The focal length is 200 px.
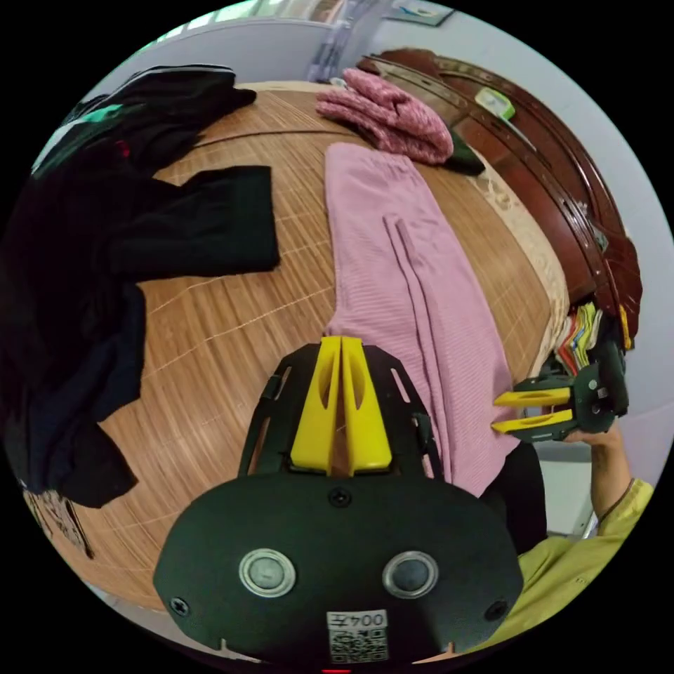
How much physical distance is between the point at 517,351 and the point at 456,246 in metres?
0.316

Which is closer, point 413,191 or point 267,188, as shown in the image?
point 267,188

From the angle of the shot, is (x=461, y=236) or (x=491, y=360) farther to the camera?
(x=461, y=236)

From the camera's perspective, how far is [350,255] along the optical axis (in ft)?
0.899

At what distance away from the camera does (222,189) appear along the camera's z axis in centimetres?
24.0

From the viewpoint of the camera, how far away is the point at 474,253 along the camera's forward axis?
0.436 metres

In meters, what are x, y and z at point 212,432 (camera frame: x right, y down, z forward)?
(-0.149, 0.104, 0.192)

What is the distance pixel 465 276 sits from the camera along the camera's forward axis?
1.146ft

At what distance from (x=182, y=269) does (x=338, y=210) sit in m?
0.250

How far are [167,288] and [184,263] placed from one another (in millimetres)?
44

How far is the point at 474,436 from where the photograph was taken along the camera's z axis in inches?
10.35

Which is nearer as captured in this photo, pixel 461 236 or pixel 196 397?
pixel 196 397

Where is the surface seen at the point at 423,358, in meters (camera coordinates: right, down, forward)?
(0.124, 0.021, 0.277)

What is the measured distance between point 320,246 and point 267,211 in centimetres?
10.3

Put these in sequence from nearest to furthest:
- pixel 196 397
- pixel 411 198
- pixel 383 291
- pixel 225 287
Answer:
pixel 196 397
pixel 225 287
pixel 383 291
pixel 411 198

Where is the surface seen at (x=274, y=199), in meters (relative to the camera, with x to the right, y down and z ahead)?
(-0.114, -0.258, 0.288)

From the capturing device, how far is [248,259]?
23.4cm

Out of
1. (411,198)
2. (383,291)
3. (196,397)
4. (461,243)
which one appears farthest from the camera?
(461,243)

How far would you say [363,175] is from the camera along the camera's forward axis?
317 millimetres

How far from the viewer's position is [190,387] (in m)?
0.196

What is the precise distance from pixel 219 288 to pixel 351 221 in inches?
8.89

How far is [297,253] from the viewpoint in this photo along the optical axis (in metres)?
0.277

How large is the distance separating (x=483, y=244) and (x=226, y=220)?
0.674 m
